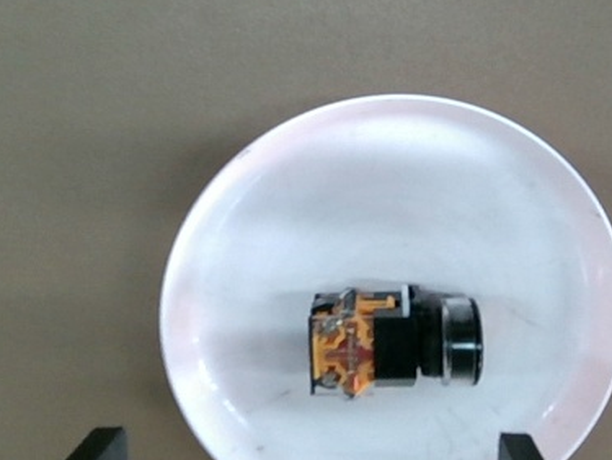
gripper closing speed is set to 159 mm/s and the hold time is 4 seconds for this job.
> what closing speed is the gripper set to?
the gripper closing speed is set to 159 mm/s.
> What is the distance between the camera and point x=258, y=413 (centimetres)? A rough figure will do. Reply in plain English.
That's 28 centimetres.
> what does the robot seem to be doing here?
picking up or placing a small part
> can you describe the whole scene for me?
a round white plate sits on a plain brownish surface, running off the right and bottom of the view. on it lies a small black and orange part that looks like a push-button switch, on its side. two dark gripper tips poke in at the bottom edge.
